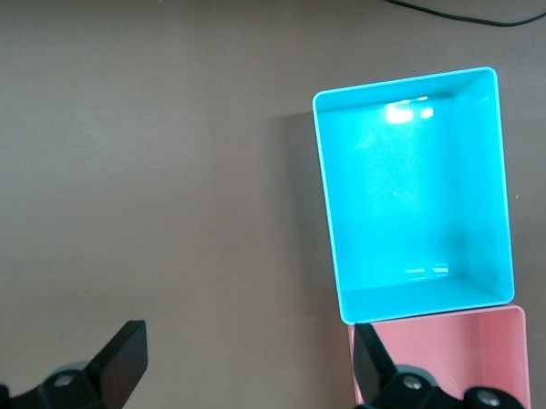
Can you tell how far the pink bin at (439, 361) is from the camera?
581 millimetres

Estimate how far the spot at pixel (169, 122) lies from the pink bin at (439, 361) in the physical scene.
593 millimetres

depth from camera for the spot at pixel (203, 58)
554 millimetres

How far is the spot at pixel (446, 230) from the spot at pixel (277, 88)?
355 millimetres

